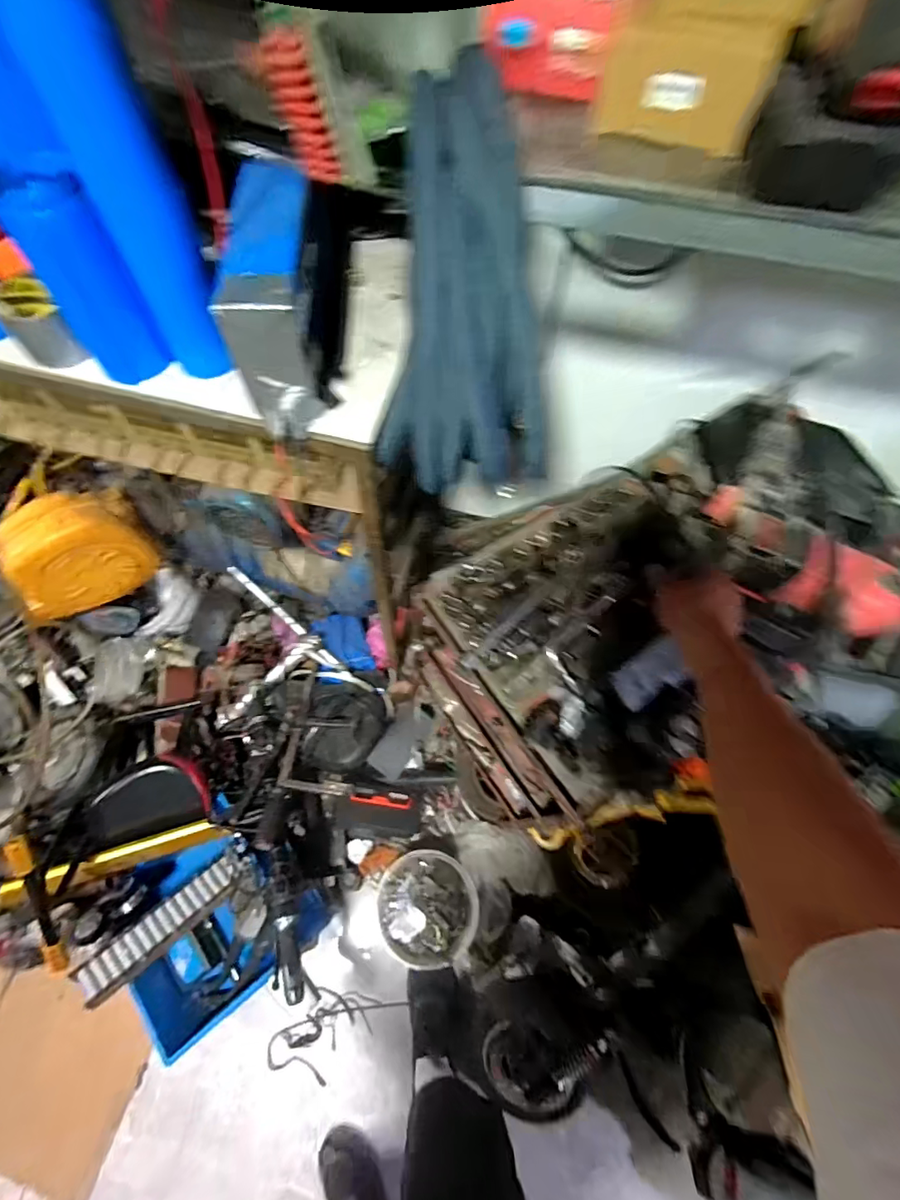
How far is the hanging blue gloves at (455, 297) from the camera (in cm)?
47.5
